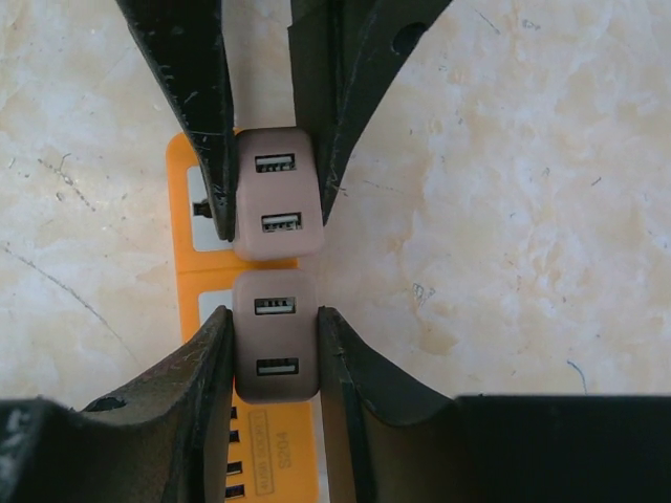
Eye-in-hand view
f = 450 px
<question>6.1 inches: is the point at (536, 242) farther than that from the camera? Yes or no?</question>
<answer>Yes.</answer>
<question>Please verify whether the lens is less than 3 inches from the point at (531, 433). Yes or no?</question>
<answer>Yes.</answer>
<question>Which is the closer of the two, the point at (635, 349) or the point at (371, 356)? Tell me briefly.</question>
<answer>the point at (371, 356)</answer>
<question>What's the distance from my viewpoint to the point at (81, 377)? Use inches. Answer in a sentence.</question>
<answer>The camera is 7.4 inches from the point at (81, 377).</answer>
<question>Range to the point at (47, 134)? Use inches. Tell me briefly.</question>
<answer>Roughly 7.3 inches.</answer>
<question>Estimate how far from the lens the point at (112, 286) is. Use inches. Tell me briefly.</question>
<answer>7.6 inches, roughly.</answer>
